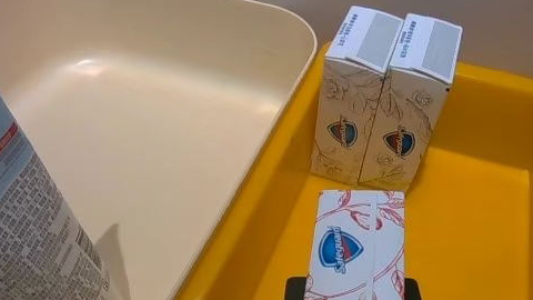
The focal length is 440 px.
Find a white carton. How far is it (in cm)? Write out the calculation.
Pixel: (355, 269)
Edge pixels: (305, 288), (403, 287)
Size in the image = √((403 - 305)² + (288 - 287)²) = 98 px
Actual size ≈ 3.4 cm
Distance from the camera = focal length · actual size / size in the image = 440 · 3.4 / 98 = 15.3 cm
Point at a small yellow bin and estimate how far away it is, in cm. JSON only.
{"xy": [524, 273], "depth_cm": 27.7}
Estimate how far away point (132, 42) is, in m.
0.371
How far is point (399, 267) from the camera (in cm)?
15.4
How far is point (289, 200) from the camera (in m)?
0.277
